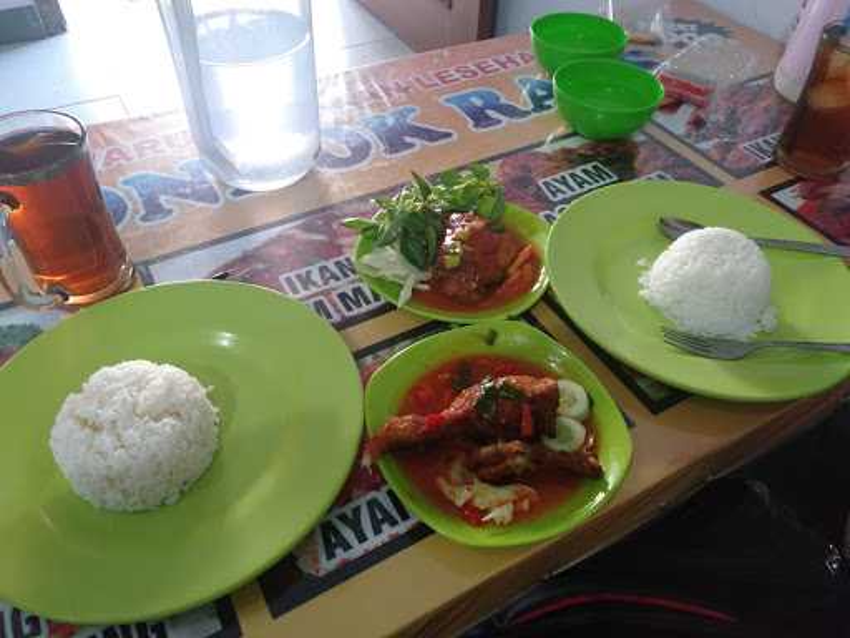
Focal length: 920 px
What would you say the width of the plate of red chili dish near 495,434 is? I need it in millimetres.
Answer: roughly 166 millimetres
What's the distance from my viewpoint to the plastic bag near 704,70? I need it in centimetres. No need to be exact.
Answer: roughly 94 centimetres
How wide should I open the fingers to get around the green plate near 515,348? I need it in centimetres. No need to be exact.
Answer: roughly 17 centimetres
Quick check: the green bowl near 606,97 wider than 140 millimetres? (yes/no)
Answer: no
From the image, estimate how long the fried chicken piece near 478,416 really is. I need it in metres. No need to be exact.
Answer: roughly 0.12 metres
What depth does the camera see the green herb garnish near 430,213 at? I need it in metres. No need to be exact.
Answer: roughly 0.69 metres
